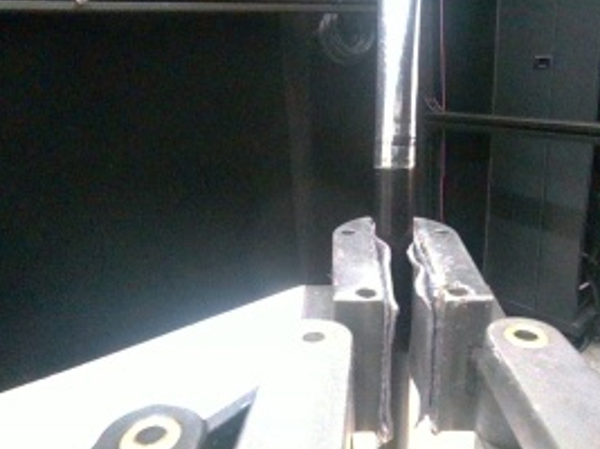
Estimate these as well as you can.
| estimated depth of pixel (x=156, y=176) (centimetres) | 107.7 |
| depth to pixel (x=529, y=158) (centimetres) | 138.7 |
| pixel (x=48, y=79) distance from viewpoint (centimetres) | 92.8 |
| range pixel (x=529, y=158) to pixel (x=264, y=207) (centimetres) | 79.6 |
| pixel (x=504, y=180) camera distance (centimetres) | 146.4 |
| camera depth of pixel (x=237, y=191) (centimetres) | 119.4 |
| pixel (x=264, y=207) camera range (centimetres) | 124.3 |
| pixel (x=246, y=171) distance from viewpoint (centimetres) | 119.3 |
